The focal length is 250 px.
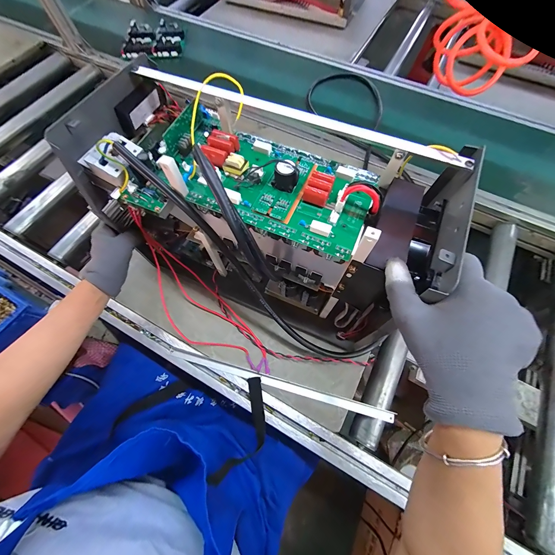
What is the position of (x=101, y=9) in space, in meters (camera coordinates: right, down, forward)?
(-0.675, -1.028, 0.964)

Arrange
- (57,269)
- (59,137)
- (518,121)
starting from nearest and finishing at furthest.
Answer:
(59,137) < (57,269) < (518,121)

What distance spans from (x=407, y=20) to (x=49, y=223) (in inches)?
59.91

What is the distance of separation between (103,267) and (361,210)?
1.280 feet

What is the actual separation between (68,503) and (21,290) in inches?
17.26

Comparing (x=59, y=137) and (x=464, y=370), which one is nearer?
(x=464, y=370)

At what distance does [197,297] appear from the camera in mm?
496

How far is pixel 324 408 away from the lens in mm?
428

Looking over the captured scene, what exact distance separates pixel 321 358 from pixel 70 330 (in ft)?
1.277

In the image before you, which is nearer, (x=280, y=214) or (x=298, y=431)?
(x=280, y=214)

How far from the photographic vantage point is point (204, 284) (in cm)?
50.9

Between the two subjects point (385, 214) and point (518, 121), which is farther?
point (518, 121)

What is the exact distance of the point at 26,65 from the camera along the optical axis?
33.02 inches

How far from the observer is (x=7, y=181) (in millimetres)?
659

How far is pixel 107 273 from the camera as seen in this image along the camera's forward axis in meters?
0.400

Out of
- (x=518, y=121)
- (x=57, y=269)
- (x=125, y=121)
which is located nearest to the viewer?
(x=125, y=121)

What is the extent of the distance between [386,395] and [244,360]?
264 millimetres

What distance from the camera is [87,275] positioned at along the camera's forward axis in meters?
0.383

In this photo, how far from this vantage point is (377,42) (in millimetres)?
1104

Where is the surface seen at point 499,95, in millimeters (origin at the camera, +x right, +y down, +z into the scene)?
(642, -525, 724)

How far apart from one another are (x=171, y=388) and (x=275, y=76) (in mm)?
1048

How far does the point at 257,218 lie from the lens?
285 millimetres

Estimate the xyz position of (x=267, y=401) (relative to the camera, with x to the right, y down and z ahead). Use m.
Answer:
(-0.017, 0.216, 0.438)
